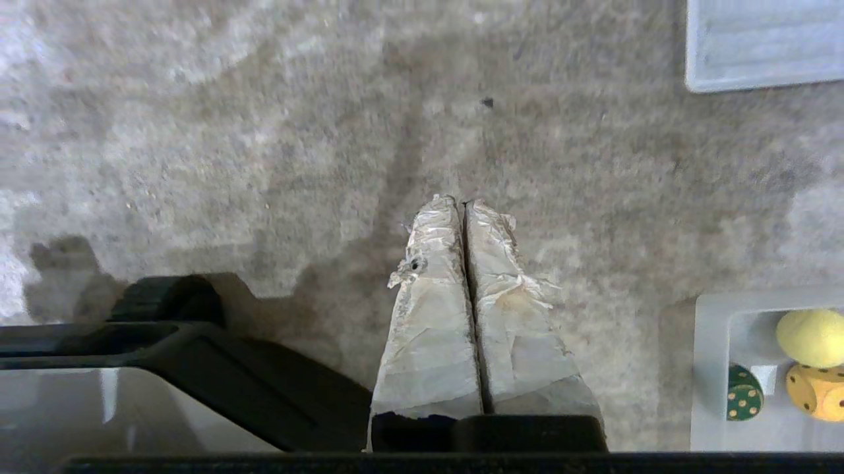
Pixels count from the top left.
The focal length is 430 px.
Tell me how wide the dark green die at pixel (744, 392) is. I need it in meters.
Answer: 0.038
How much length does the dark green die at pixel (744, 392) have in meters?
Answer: 0.058
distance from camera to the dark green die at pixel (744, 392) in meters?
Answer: 0.467
